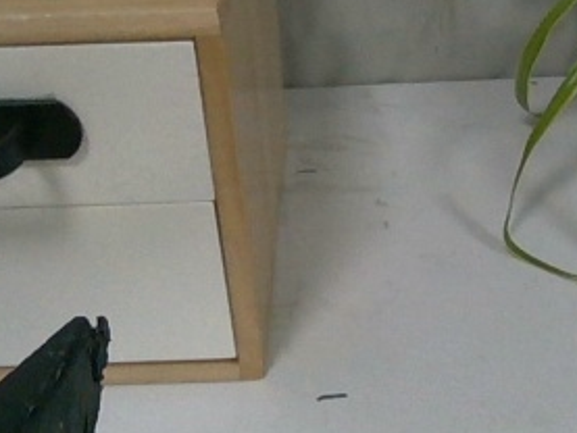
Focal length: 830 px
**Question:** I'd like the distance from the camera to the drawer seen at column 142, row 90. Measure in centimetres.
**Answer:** about 34 centimetres

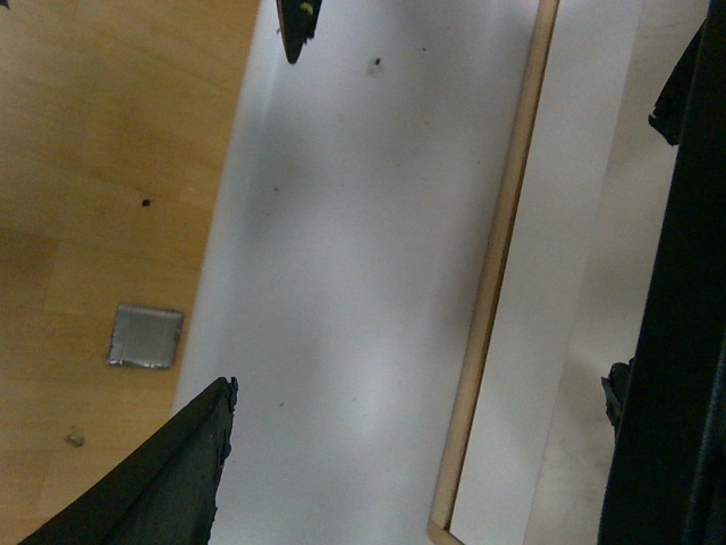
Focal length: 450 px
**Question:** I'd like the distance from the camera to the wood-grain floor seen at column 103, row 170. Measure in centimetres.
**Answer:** about 81 centimetres

